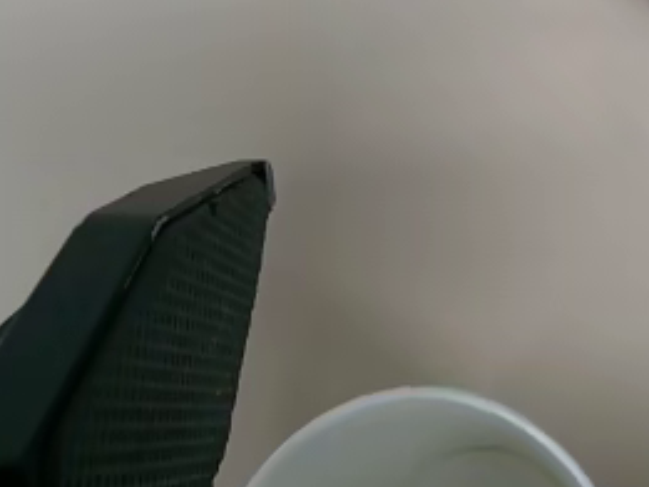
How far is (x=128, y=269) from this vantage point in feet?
0.24

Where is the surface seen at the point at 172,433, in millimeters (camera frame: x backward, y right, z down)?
(-82, -11, 15)

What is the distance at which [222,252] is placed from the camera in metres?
0.09

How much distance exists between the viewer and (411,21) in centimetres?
29.5

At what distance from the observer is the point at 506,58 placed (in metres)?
0.28

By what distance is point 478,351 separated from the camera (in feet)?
0.89

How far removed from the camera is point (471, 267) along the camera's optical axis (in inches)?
10.87

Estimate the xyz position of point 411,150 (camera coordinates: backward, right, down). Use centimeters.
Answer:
(-28.7, 2.6, -2.7)

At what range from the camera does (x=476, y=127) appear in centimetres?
28.3

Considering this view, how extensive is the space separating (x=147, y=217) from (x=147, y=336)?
0.41 inches

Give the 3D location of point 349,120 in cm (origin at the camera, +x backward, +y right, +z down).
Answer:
(-29.5, 0.8, -3.7)

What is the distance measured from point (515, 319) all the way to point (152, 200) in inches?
7.68

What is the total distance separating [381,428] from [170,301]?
0.453 feet

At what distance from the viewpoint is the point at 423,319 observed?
27.7cm

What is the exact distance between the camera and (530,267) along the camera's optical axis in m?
0.27
